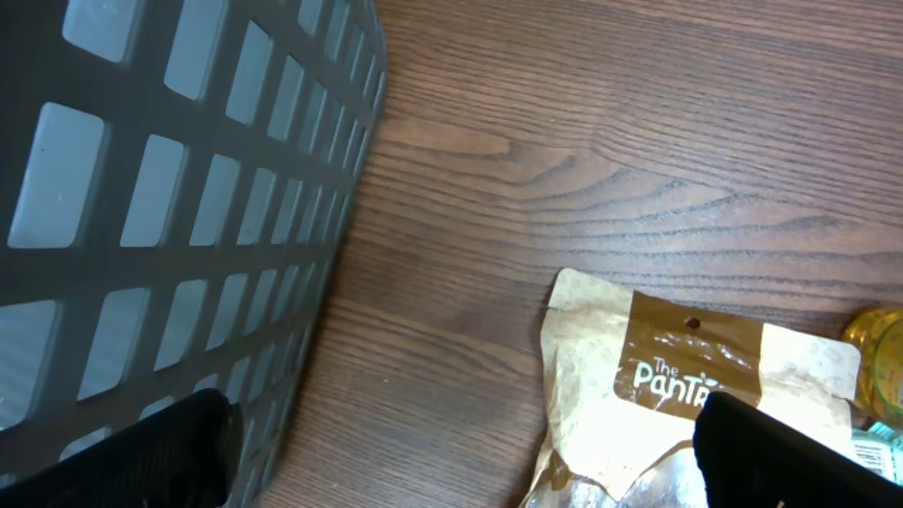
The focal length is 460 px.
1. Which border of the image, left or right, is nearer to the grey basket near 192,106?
left
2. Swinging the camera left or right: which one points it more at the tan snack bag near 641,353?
right
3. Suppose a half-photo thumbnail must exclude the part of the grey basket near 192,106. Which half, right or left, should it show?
right
